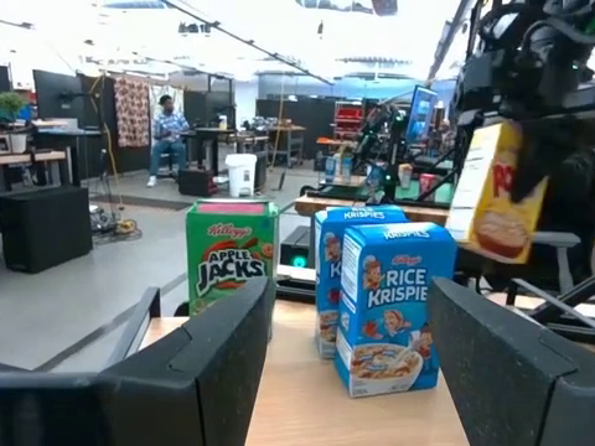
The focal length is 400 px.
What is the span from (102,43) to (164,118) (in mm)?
1126

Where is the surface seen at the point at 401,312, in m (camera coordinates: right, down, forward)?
(0.074, 0.064, 0.284)

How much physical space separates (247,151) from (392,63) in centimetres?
234.1

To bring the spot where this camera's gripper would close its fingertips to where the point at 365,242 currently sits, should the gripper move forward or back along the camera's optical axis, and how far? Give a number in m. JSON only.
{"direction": "forward", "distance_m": 0.163}

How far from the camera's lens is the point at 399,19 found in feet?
16.598

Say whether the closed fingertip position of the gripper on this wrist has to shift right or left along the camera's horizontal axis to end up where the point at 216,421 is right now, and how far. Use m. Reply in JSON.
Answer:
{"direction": "left", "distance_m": 0.029}

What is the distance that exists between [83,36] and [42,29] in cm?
45.3

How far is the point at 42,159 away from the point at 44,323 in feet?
5.372

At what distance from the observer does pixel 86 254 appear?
11.408 feet

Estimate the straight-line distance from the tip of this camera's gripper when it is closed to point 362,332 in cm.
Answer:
18.6

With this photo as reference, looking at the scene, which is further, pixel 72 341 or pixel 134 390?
pixel 72 341

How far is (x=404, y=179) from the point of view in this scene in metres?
1.971

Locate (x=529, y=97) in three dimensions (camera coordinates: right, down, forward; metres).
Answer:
(0.222, -0.120, 0.371)

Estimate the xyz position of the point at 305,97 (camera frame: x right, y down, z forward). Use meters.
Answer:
(0.120, -1.757, 5.629)

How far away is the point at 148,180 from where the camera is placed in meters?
5.883

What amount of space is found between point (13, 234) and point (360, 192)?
2.649m

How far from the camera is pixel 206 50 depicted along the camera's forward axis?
5501 millimetres

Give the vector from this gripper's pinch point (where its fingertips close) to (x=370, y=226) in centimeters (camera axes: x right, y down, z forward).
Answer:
(3.8, -1.8, 18.7)

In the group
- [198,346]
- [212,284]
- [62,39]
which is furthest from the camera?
[62,39]

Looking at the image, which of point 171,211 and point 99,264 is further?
point 171,211

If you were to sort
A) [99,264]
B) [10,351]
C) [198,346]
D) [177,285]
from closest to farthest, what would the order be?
[198,346], [10,351], [177,285], [99,264]

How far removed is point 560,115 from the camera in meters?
0.346

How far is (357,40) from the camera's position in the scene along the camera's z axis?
5.249 m

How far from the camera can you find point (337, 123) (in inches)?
213.30

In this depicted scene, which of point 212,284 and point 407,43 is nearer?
point 212,284

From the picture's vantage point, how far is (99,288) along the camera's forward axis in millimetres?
2846

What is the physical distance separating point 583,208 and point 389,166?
2.761 feet
